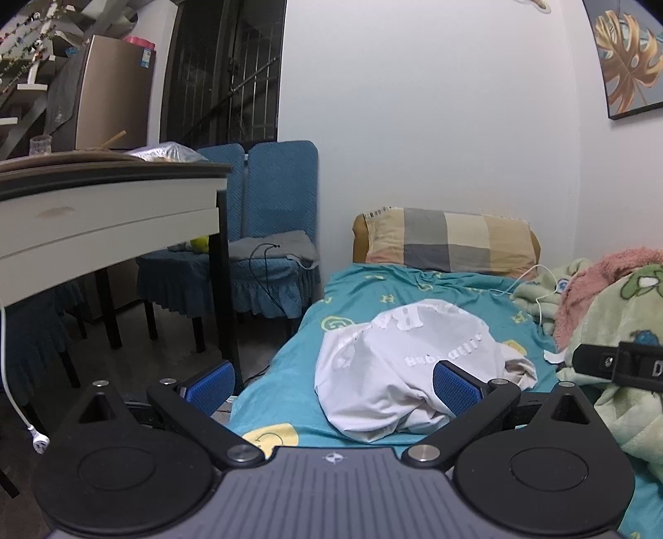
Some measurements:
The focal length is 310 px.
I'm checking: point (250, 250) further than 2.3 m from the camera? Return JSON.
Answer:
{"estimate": false}
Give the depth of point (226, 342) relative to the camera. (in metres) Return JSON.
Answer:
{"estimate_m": 1.00}
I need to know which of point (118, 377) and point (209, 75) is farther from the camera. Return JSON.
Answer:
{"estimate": "point (209, 75)"}
